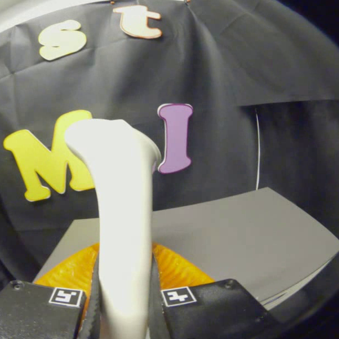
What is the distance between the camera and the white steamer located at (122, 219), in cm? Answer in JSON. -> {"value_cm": 11.3}
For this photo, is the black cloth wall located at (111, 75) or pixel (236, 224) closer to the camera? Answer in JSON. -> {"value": "pixel (236, 224)"}
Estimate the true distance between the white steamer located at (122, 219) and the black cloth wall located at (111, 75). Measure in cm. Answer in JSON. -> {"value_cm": 64.9}
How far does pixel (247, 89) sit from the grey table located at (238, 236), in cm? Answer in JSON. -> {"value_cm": 57.2}
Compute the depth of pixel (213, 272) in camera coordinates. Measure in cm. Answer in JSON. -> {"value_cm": 24.6}
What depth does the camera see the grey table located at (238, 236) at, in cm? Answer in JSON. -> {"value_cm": 32.9}
